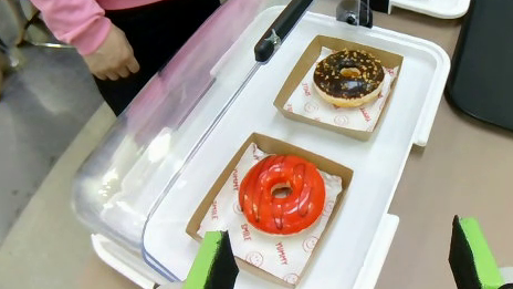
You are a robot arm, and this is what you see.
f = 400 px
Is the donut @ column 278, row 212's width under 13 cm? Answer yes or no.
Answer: yes
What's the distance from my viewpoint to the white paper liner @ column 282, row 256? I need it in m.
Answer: 0.403 m
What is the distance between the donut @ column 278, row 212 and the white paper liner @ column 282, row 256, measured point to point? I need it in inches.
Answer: 2.0 in
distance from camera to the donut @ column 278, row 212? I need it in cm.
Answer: 40.0 cm
